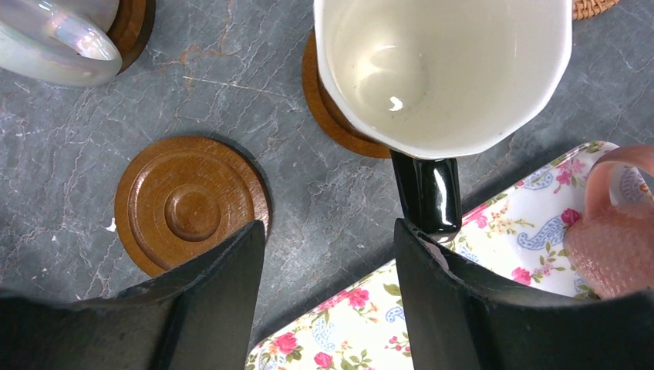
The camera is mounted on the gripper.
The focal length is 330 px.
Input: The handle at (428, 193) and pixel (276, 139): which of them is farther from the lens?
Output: pixel (276, 139)
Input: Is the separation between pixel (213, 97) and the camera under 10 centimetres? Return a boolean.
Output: false
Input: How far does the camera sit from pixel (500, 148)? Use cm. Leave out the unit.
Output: 22.7
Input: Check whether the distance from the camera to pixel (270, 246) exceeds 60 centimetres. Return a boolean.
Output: false
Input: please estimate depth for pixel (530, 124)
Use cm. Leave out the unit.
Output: 22.5
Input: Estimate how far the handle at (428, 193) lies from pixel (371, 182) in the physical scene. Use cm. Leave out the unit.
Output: 11.1
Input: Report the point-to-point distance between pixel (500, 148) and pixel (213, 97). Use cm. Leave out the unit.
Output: 20.1
